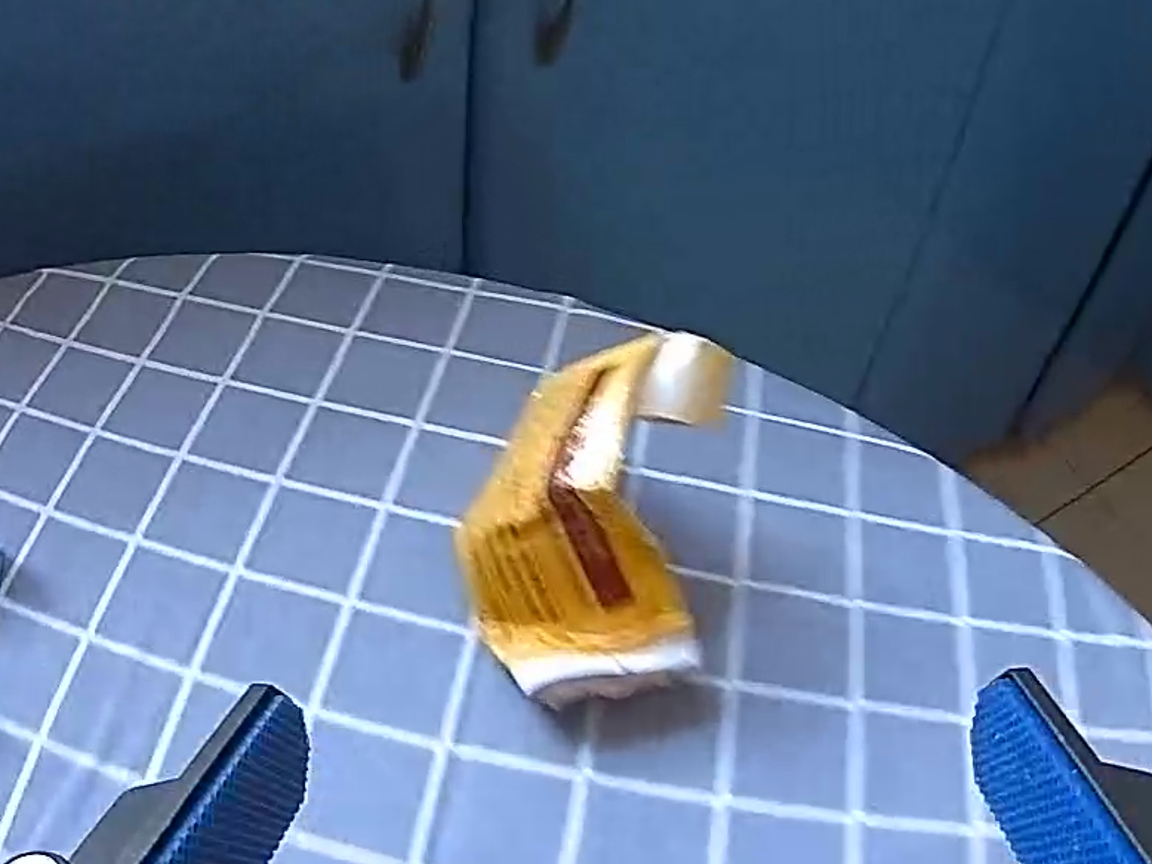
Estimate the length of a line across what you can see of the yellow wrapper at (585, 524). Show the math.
Real size: about 7.1 cm
Endpoints: (568, 702), (602, 353)
Apparent size = sqrt((602 - 568)^2 + (702 - 353)^2) = 351 px
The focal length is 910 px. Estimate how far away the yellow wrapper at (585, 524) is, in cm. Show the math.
Depth = focal length * real size / apparent size = 910 * 7.1 / 351 = 18.4 cm
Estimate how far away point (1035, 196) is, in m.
0.723
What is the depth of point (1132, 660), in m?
0.199
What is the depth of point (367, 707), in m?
0.168
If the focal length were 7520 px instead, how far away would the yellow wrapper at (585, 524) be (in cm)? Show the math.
Depth = focal length * real size / apparent size = 7520 * 7.1 / 351 = 152.1 cm
